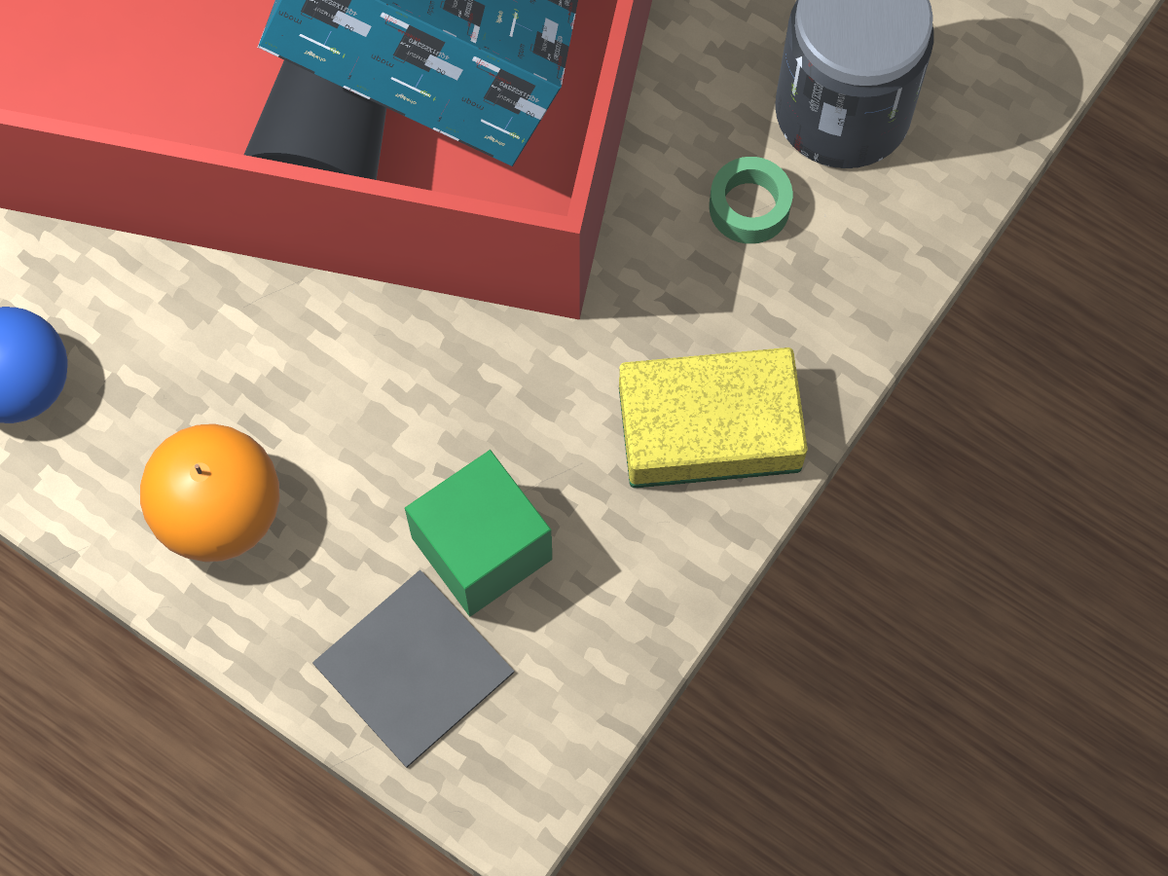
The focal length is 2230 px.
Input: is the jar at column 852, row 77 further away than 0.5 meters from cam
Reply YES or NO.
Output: YES
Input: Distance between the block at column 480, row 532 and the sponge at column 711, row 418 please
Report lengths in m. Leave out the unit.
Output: 0.15
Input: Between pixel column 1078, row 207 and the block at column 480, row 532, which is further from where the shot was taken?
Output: pixel column 1078, row 207
